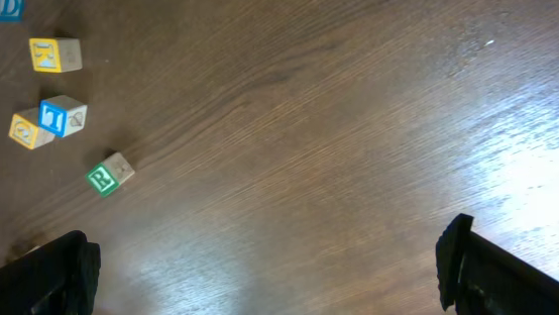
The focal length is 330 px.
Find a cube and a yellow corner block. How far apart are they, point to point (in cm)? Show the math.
Cube: at (111, 173), depth: about 33.7 cm
Yellow corner block: at (44, 46), depth: about 30.3 cm
Offset across the image: about 13.1 cm
Depth offset = 33.7 - 30.3 = 3.4 cm
Distance = sqrt(offset across the image^2 + depth offset^2) = sqrt(13.1^2 + 3.4^2) = 13.5 cm
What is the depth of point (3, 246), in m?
0.450
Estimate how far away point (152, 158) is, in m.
0.353
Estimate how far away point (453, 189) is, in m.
0.297
